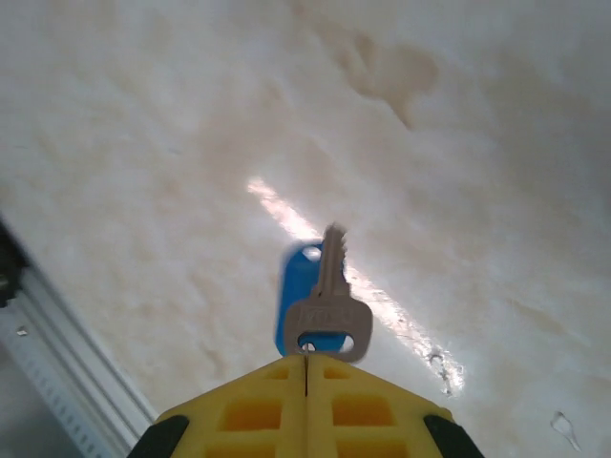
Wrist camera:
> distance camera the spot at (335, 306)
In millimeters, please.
109 mm
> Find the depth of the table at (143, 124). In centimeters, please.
22 cm
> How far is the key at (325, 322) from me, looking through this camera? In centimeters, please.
11 cm
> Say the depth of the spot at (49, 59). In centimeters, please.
25 cm
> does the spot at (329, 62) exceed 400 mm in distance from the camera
No
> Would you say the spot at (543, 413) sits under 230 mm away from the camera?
Yes
